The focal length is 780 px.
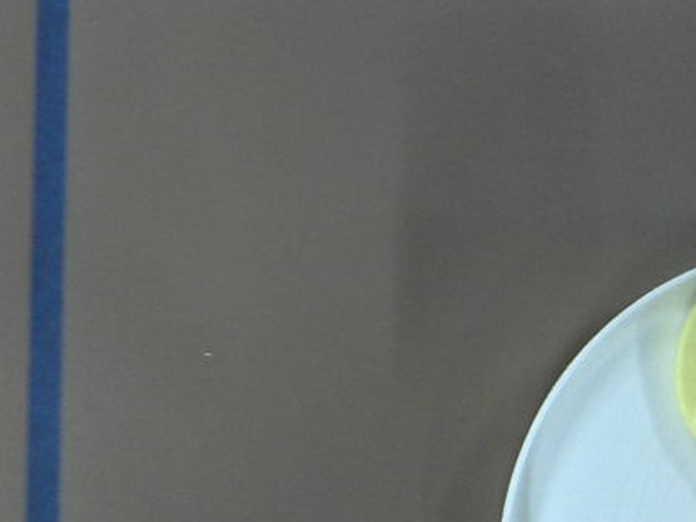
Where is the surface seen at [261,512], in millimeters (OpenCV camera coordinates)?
(-27, 78, 243)

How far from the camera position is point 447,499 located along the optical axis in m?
0.249

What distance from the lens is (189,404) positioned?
0.241 meters

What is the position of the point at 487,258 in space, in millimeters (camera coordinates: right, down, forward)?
(44, -1, 250)

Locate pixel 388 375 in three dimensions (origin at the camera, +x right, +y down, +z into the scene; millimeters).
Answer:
(13, 36, 247)

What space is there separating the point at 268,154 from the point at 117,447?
101 mm

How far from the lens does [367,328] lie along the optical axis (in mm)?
246

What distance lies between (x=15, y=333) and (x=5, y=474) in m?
0.042

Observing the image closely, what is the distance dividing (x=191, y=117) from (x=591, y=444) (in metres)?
0.162

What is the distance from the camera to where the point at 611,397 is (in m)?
0.249

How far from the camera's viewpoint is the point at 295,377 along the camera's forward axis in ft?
0.801

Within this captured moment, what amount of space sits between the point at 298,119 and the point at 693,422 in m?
0.157

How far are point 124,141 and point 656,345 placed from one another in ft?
0.584

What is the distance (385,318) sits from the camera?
0.247m

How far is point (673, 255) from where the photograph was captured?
0.839ft

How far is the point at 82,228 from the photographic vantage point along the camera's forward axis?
0.237 metres

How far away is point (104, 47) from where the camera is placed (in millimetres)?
236

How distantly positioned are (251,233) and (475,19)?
0.099 metres
